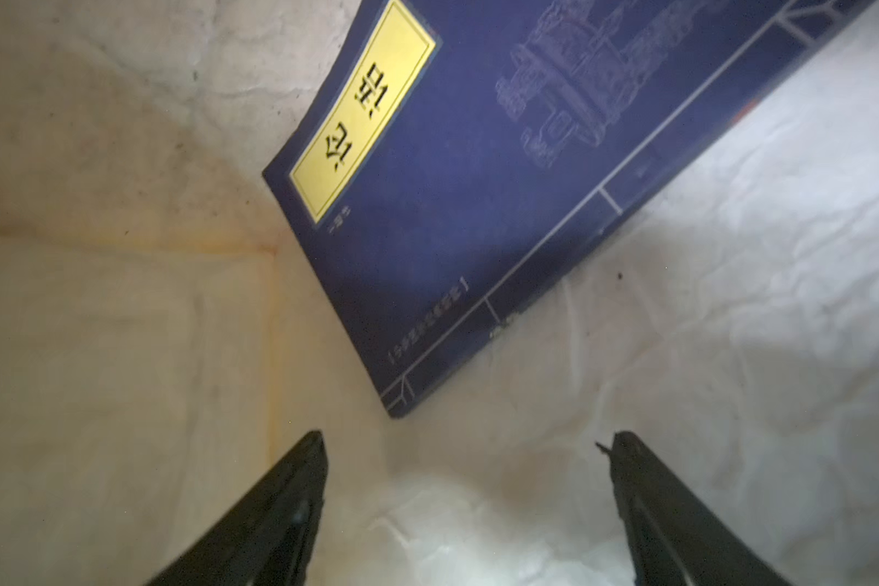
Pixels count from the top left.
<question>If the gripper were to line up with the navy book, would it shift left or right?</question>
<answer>Right</answer>
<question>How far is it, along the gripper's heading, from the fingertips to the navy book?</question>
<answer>5.9 cm</answer>
